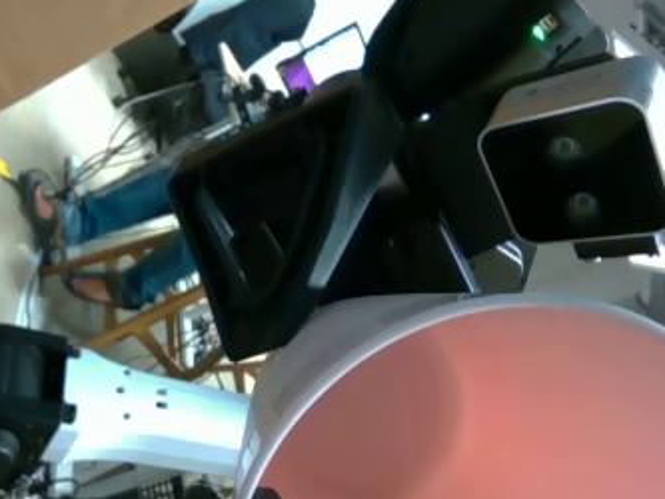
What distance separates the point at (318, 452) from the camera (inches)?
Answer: 4.9 in
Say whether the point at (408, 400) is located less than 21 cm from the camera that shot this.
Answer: yes
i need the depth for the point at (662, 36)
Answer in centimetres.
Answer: 394.2 cm
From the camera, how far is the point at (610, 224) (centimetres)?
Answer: 19.6 cm
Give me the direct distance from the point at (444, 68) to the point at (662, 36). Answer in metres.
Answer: 4.221 m
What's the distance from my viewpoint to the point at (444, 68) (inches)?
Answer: 9.6 in
